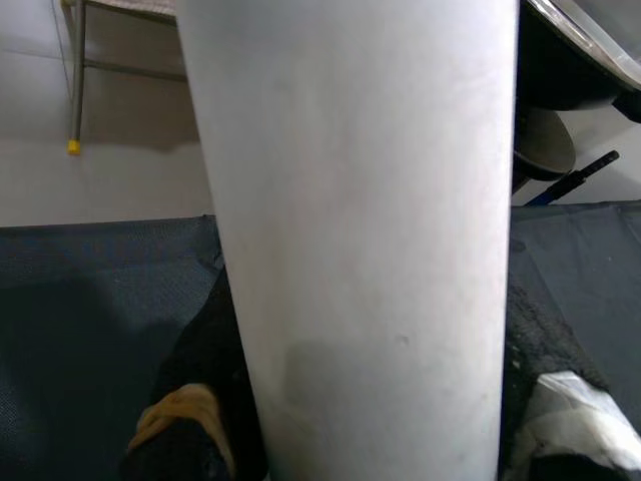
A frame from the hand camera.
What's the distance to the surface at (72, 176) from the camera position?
820 millimeters.

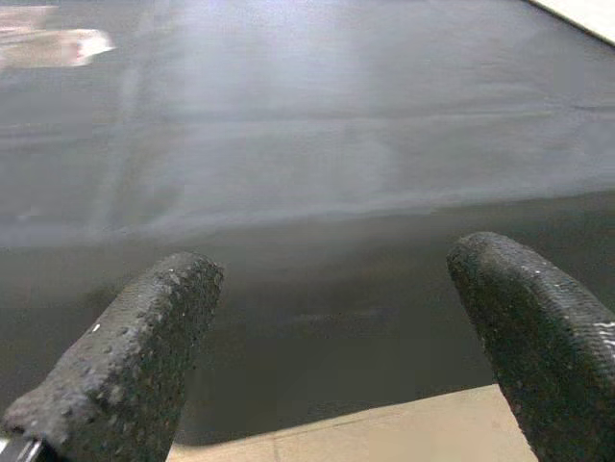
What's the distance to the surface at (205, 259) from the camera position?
98 millimeters.

